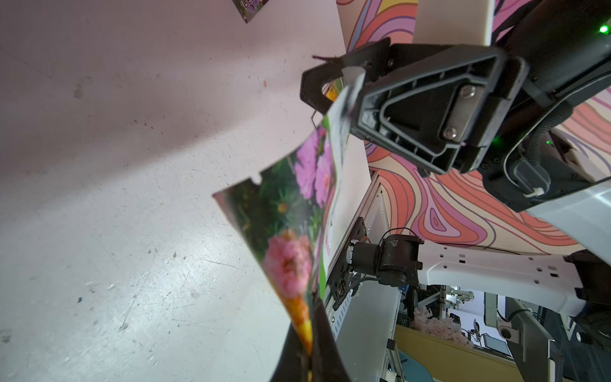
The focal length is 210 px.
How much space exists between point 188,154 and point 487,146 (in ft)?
0.784

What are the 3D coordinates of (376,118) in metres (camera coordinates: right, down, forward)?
(0.039, -0.036, 0.118)

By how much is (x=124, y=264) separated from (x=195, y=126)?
12.2 cm

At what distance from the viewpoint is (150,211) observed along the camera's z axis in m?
0.174

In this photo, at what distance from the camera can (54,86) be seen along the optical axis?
0.436 feet

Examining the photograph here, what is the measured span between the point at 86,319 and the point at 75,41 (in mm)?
174

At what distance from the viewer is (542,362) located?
55.8 centimetres

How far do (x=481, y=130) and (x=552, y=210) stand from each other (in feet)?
0.561

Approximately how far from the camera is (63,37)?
13.6 cm

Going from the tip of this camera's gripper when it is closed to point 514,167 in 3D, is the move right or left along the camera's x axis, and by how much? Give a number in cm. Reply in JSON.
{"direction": "right", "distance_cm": 19.1}

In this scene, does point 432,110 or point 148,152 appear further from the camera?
point 148,152

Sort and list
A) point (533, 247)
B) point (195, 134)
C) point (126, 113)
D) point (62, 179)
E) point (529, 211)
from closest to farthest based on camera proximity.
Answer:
point (62, 179)
point (126, 113)
point (195, 134)
point (529, 211)
point (533, 247)

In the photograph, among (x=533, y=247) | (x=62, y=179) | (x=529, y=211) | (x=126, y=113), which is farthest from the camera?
(x=533, y=247)

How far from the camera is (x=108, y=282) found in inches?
5.99

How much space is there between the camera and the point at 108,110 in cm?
15.4

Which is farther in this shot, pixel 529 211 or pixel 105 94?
pixel 529 211

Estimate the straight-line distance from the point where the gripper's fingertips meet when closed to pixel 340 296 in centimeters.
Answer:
36.5

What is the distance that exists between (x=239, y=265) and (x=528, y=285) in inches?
16.25

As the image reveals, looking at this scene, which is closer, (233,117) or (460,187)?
(233,117)

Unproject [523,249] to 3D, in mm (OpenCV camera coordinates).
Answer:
(616, 165, 605)

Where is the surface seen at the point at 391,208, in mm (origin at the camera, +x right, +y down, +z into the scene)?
(298, 65, 744)

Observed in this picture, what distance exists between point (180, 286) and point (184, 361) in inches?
2.58

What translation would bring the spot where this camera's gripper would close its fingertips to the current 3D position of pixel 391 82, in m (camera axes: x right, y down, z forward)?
(0.044, -0.101, 0.015)

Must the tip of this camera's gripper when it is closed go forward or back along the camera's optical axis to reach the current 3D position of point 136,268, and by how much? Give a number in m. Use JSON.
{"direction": "forward", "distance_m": 0.071}

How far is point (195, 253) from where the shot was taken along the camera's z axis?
8.03 inches

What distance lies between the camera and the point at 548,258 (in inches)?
12.74

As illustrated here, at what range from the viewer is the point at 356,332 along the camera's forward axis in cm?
51.8
